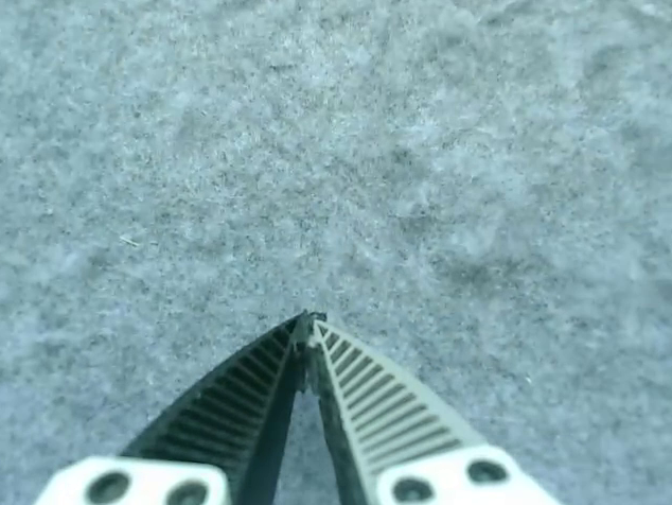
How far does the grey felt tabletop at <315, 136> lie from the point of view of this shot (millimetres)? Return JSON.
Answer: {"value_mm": 147}
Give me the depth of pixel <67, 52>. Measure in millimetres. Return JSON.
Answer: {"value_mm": 157}
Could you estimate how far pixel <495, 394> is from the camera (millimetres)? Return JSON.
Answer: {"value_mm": 134}
